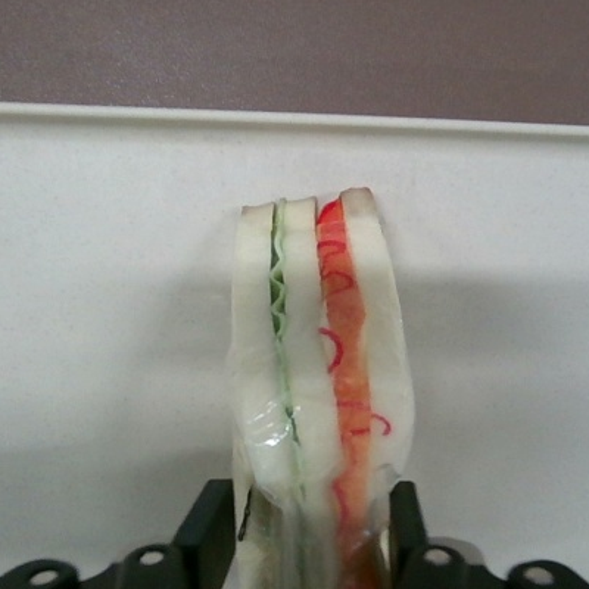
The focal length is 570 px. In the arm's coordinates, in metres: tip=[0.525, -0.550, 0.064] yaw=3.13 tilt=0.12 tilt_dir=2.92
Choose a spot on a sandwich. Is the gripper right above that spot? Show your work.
Sandwich: at (315, 408)
Where the gripper would land: (313, 508)
Gap right in the picture ≈ 0.002 m
Gap up in the picture ≈ 0.033 m
Picture right, in the arm's axes = (cos(yaw), sin(yaw)) = (cos(3.13), sin(3.13)) = (-1.000, 0.012)
Picture up, in the arm's axes = (-sin(yaw), cos(yaw)) = (-0.012, -1.000)
Move = gap right × picture right + gap up × picture up = 0.002 × (-1.000, 0.012) + 0.033 × (-0.012, -1.000) = (-0.002, -0.033) m
Target = tip + move = (0.525, -0.550) + (-0.002, -0.033) = (0.523, -0.583) m
Distance to move = √((-0.002)² + (-0.033)²) = 0.033 m
Lined up (within 0.02 m)? 0.033 ≥ 0.02, so no
